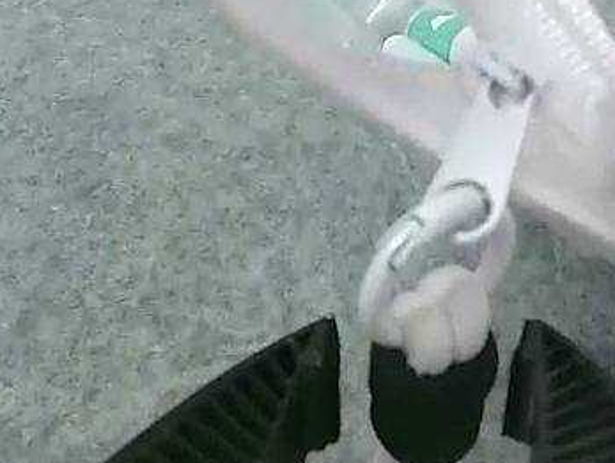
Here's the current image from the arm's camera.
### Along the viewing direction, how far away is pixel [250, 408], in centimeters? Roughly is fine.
11 centimeters.

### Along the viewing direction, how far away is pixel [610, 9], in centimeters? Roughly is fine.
35 centimeters.

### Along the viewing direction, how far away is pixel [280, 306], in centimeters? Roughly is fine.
27 centimeters.

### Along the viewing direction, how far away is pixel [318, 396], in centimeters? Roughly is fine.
12 centimeters.

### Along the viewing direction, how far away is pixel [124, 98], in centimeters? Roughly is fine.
36 centimeters.

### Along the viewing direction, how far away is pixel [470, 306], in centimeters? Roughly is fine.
11 centimeters.

